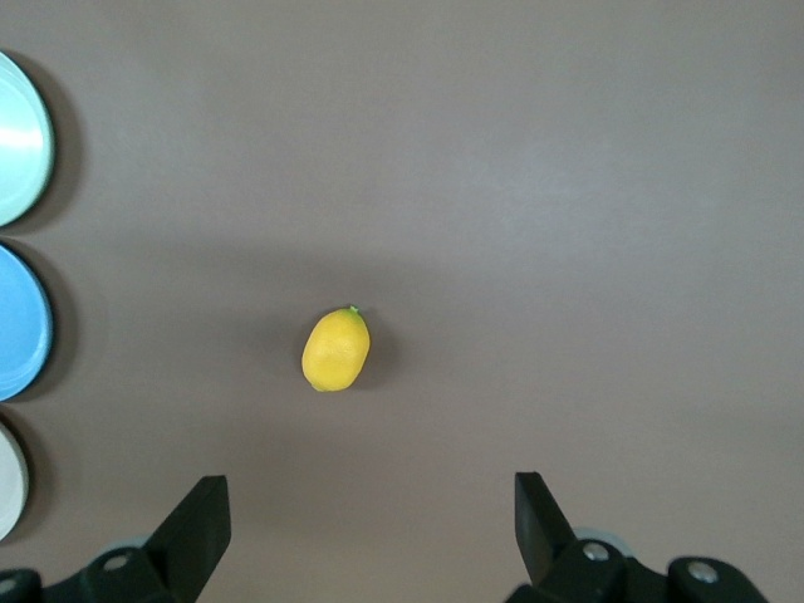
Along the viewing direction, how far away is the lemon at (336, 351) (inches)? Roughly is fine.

approximately 19 inches

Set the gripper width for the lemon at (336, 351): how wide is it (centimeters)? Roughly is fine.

approximately 6 centimeters

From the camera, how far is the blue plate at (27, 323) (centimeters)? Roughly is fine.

approximately 55 centimeters

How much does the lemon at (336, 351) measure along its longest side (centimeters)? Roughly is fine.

approximately 9 centimeters

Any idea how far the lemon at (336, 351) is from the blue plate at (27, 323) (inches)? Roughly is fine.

approximately 15 inches

